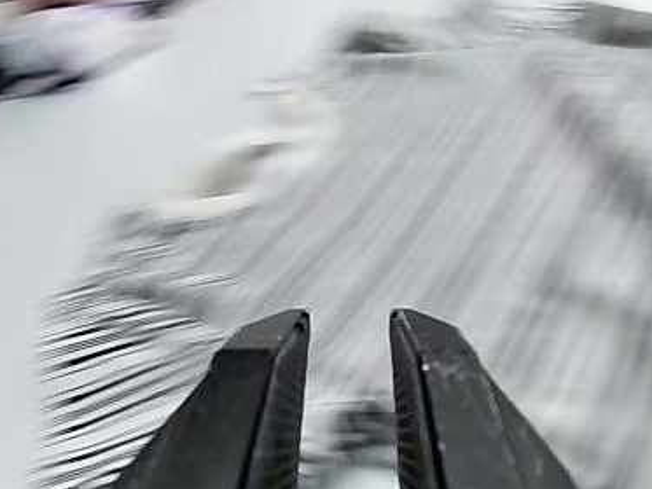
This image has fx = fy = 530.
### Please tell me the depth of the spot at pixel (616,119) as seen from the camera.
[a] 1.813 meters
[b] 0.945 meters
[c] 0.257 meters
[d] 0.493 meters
[c] 0.257 meters

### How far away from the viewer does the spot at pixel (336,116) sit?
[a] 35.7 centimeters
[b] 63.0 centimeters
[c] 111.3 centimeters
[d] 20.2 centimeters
[a] 35.7 centimeters

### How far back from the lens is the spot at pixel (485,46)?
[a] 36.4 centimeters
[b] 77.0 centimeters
[a] 36.4 centimeters

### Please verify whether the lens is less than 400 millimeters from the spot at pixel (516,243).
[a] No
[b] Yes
[b] Yes

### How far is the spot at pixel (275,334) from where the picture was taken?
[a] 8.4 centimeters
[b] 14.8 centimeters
[a] 8.4 centimeters

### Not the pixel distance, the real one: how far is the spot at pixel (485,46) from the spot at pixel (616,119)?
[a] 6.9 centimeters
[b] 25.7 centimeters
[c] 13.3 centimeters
[c] 13.3 centimeters

